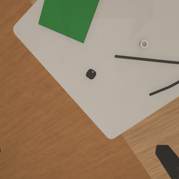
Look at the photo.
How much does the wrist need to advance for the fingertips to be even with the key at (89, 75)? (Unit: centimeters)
23.3
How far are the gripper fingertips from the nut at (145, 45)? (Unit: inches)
10.7
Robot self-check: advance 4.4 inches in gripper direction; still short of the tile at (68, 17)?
yes
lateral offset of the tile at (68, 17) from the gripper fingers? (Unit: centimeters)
4.0 left
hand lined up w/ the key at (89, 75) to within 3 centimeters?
yes
